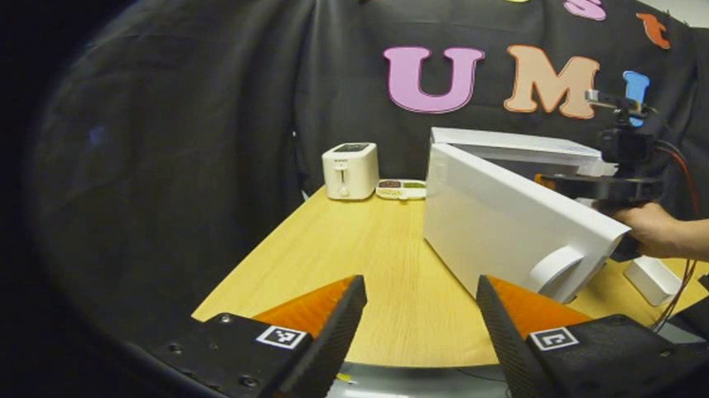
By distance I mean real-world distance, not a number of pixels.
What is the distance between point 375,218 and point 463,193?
334 mm

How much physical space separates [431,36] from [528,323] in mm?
842

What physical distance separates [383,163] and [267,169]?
390 millimetres

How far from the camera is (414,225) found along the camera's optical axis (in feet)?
1.958

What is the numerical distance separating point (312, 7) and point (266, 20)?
19.5 centimetres

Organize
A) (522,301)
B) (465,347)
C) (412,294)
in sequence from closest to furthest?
(522,301)
(465,347)
(412,294)

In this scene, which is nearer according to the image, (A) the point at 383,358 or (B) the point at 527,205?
(B) the point at 527,205

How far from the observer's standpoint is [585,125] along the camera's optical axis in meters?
0.621

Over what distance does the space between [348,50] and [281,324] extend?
84.5 centimetres

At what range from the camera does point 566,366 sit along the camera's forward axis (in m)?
0.043

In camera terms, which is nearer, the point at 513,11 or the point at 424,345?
the point at 424,345

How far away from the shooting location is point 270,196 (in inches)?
34.37

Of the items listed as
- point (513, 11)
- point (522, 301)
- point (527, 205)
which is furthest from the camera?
point (513, 11)

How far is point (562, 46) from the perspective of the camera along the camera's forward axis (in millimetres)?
515

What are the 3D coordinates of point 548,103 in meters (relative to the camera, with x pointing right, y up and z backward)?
(0.609, 0.358, -0.630)

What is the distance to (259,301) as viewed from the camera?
37.3cm

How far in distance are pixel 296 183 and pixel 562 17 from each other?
1.172 m

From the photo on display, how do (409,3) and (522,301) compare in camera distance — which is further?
(409,3)

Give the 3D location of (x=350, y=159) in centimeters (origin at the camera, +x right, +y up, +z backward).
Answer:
(-1.2, 11.5, -67.5)

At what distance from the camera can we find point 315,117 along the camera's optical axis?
0.833 metres

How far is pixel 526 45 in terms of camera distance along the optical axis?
55.8 cm

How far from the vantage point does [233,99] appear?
2.048ft

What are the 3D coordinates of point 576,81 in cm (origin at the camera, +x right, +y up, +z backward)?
(70.5, 45.0, -55.7)
